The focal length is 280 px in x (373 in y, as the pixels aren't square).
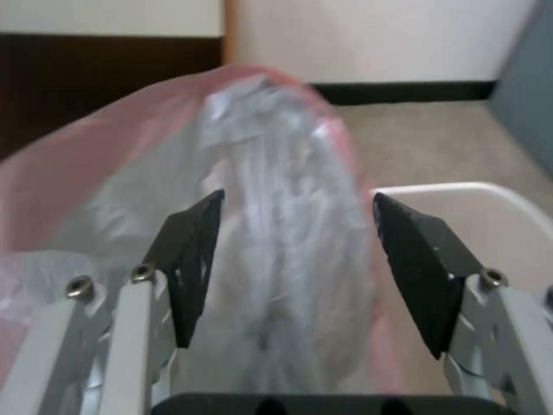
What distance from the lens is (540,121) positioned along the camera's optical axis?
733 millimetres

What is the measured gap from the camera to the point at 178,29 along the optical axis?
299mm

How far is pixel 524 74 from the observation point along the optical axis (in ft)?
2.524

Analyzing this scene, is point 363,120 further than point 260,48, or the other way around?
point 363,120

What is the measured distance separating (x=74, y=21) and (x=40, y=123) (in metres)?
0.333

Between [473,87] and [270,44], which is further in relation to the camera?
[473,87]

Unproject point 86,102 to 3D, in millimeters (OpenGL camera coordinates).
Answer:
(-380, 157, -557)

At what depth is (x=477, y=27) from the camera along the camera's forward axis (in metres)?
0.727

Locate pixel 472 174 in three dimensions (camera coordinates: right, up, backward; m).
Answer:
(0.498, 0.060, -0.696)

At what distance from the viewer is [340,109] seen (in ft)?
2.530

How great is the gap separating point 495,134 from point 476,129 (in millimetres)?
59

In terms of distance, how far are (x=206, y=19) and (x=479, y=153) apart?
772 mm

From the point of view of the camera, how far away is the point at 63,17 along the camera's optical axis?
272mm

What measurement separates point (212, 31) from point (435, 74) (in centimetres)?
72.4

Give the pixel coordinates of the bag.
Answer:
(271, 241)

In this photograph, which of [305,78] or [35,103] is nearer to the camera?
[35,103]

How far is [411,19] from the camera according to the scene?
68.1cm

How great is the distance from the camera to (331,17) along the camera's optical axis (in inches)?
25.35
